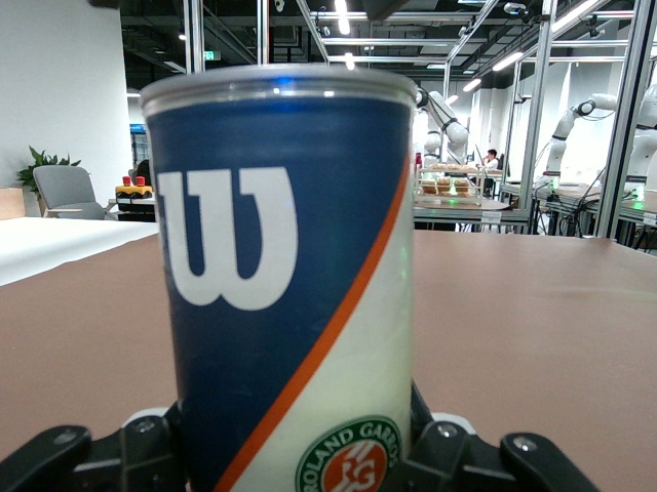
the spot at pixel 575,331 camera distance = 0.480 m
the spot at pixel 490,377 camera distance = 0.373 m
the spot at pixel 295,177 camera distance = 0.081 m
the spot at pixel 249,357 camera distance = 0.090 m
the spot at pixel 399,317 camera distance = 0.100 m
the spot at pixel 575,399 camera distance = 0.341 m
